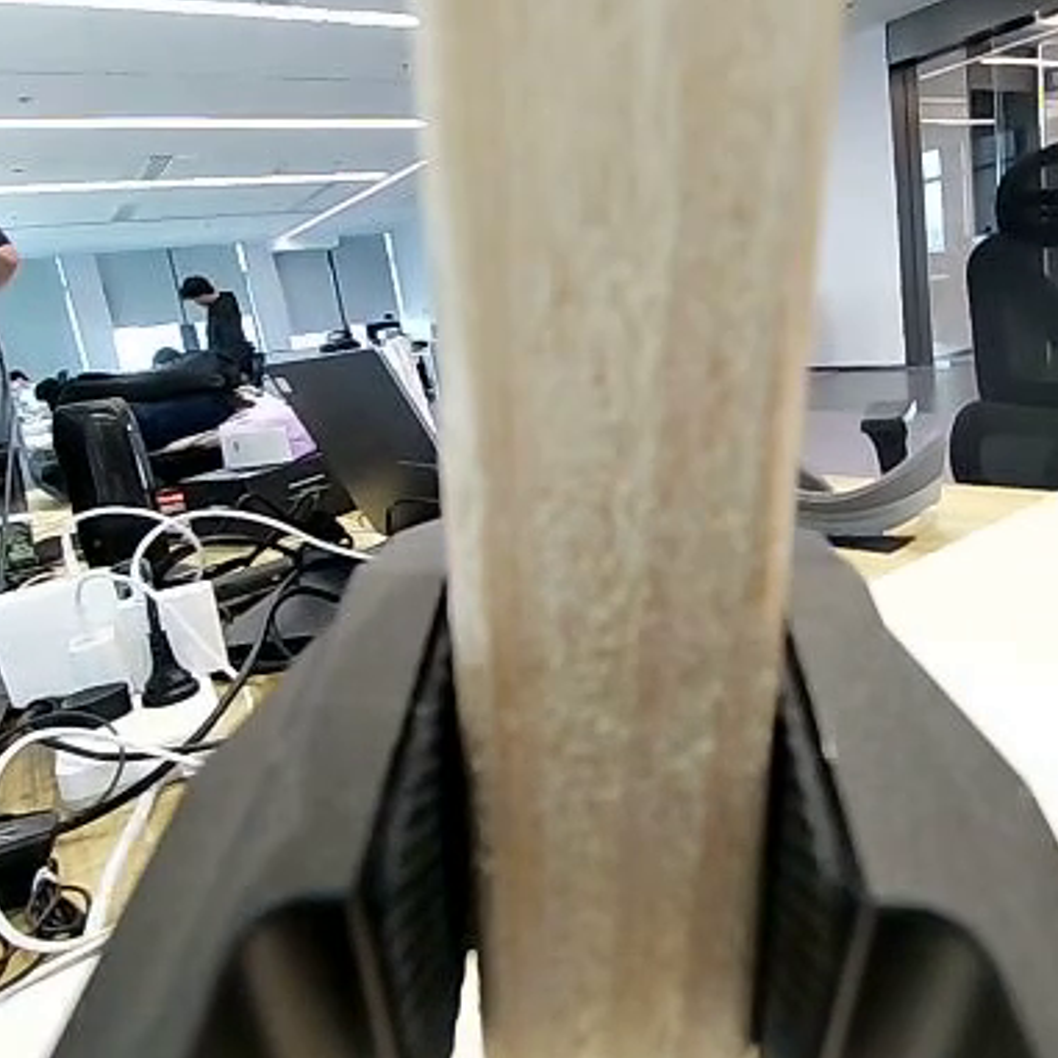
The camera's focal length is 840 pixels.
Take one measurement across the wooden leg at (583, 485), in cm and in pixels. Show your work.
True size ≈ 2.3 cm
Endpoints: (445, 485), (790, 485)
Size in pixels = 790 - 445 = 345 px
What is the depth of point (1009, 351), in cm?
145.3
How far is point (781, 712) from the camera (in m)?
0.064
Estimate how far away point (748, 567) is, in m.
0.058
